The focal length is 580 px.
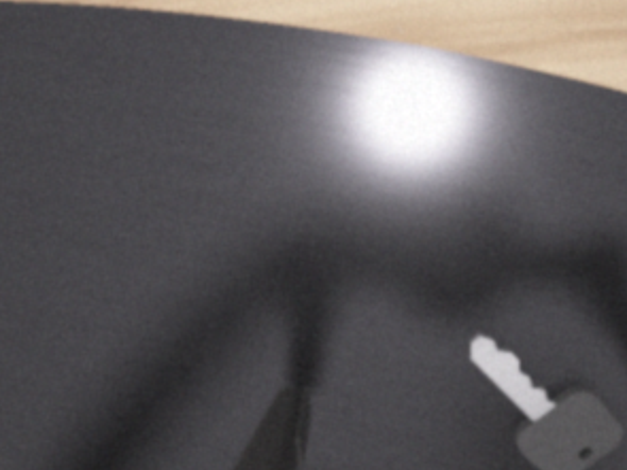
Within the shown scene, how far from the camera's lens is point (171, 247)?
13.4cm

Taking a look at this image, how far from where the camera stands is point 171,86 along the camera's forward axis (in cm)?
12.3

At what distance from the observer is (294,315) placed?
0.135 metres

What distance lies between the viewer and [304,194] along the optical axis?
12.6 centimetres

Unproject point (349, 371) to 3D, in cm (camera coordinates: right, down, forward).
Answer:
(0.8, 3.3, 13.8)

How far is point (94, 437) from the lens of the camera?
0.512ft

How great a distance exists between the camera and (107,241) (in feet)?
0.447

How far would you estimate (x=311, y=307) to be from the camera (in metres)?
0.134

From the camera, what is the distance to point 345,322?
0.440ft

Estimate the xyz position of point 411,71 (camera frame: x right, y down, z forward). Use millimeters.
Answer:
(20, -34, 115)

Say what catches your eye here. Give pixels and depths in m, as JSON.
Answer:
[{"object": "key", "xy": [551, 417], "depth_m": 0.132}]
